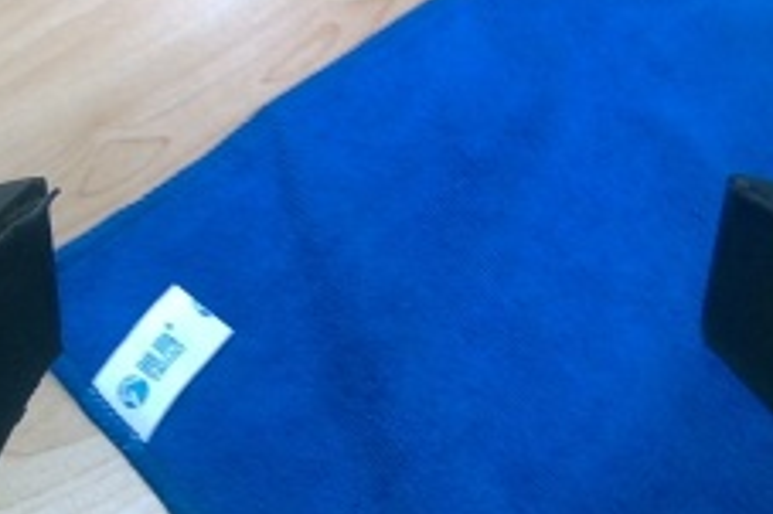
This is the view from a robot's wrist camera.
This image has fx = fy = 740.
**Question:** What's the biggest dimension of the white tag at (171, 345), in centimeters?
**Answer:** 3.4 cm.

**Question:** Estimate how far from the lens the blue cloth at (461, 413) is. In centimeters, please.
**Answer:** 18.4 cm.

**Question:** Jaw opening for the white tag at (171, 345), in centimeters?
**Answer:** 2.0 cm.

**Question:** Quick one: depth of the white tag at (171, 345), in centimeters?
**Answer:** 19.2 cm.

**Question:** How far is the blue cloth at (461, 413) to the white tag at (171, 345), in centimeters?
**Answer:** 7.6 cm.

